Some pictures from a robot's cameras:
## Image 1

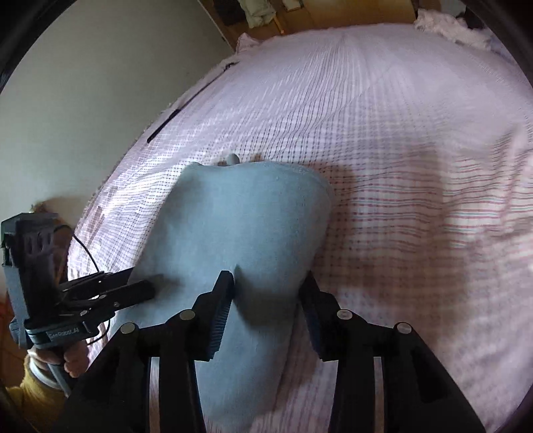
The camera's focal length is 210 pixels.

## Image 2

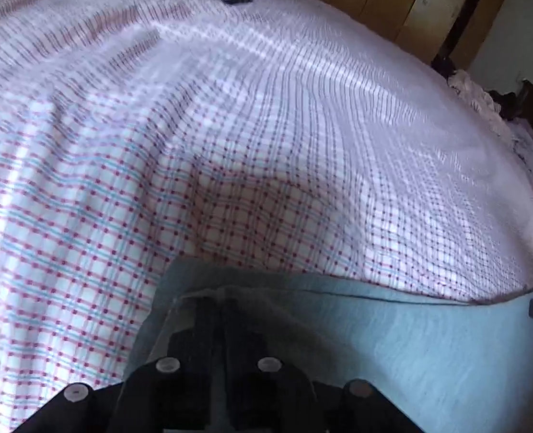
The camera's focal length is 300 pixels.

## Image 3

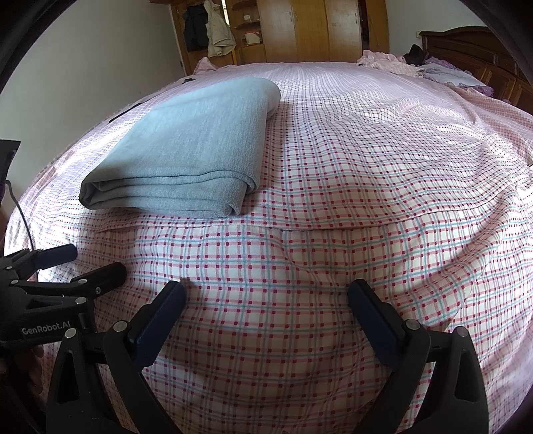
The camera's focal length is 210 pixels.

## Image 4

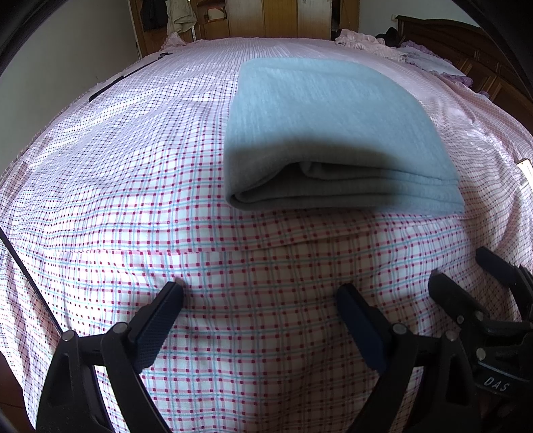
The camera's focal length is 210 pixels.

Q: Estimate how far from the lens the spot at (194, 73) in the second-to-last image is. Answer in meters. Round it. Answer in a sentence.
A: The distance from the camera to the spot at (194, 73) in the second-to-last image comes out to 1.20 meters.
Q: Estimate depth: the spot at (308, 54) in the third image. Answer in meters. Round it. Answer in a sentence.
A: Seen from the camera, the spot at (308, 54) in the third image lies at a depth of 1.81 meters.
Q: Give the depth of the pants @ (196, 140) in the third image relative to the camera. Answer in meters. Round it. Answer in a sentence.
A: In camera coordinates, the pants @ (196, 140) in the third image has a depth of 0.13 meters.
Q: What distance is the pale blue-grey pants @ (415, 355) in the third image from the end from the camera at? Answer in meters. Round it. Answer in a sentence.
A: The z-distance from the camera to the pale blue-grey pants @ (415, 355) in the third image from the end is 0.14 meters.
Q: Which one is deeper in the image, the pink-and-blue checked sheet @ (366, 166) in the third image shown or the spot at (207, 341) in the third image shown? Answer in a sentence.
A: Between the spot at (207, 341) in the third image shown and the pink-and-blue checked sheet @ (366, 166) in the third image shown, the more distant from the lens is the pink-and-blue checked sheet @ (366, 166) in the third image shown.
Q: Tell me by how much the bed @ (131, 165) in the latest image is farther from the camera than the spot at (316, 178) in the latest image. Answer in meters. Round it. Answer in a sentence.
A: Relative to the camera, the bed @ (131, 165) in the latest image is deeper than the spot at (316, 178) in the latest image by 0.04 meters.
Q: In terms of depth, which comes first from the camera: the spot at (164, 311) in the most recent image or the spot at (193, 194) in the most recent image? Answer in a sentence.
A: Of the two, the spot at (164, 311) in the most recent image and the spot at (193, 194) in the most recent image, the one nearest the camera is the spot at (164, 311) in the most recent image.
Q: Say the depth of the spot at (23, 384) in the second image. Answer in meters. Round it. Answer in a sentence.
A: From where the picture was taken, the spot at (23, 384) in the second image is about 0.07 meters away.
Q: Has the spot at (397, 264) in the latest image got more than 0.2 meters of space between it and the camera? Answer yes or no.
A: No
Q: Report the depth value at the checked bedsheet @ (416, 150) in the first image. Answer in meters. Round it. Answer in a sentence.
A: Looking through the camera, the checked bedsheet @ (416, 150) in the first image is about 0.15 meters away.
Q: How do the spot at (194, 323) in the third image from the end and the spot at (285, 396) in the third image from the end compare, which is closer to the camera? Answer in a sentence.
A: From the camera's viewpoint, the closer of the spot at (194, 323) in the third image from the end and the spot at (285, 396) in the third image from the end is the spot at (285, 396) in the third image from the end.
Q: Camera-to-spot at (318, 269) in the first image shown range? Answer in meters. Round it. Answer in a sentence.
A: The camera sees the spot at (318, 269) in the first image shown at a depth of 0.14 meters.
